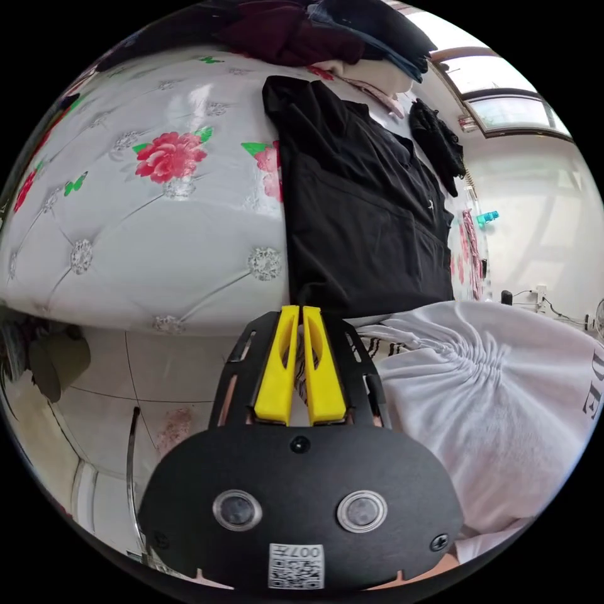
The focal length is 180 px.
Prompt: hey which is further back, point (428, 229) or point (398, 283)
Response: point (428, 229)

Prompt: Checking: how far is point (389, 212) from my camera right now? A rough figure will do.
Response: 0.32 m

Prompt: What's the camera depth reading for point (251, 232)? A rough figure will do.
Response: 0.20 m

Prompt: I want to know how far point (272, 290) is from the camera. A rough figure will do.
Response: 0.22 m

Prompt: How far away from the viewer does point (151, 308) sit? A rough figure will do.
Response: 0.16 m

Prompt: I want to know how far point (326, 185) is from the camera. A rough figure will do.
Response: 0.24 m

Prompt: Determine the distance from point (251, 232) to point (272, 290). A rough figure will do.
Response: 0.08 m

